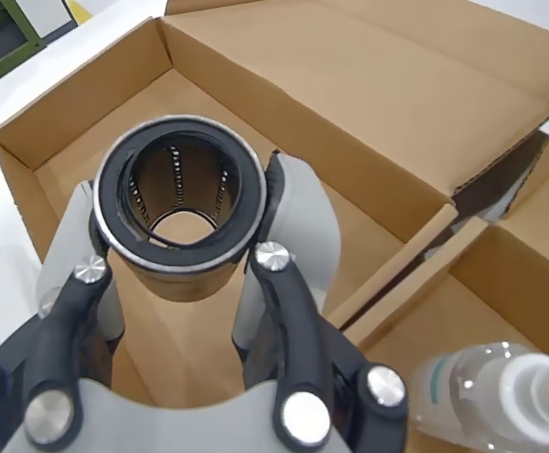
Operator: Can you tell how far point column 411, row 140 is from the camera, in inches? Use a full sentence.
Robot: Point column 411, row 140 lies at roughly 9.0 in from the camera.
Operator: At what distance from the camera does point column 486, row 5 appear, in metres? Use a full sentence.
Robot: In camera coordinates, point column 486, row 5 has a depth of 1.240 m.
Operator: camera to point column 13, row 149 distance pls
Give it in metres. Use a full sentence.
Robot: In this image, the depth of point column 13, row 149 is roughly 0.289 m.
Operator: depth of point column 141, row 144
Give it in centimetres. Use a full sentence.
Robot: Point column 141, row 144 lies at roughly 10.1 cm from the camera.
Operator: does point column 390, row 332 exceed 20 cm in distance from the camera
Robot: Yes
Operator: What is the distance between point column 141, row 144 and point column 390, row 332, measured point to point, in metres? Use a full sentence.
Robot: Point column 141, row 144 and point column 390, row 332 sit about 0.201 m from each other.
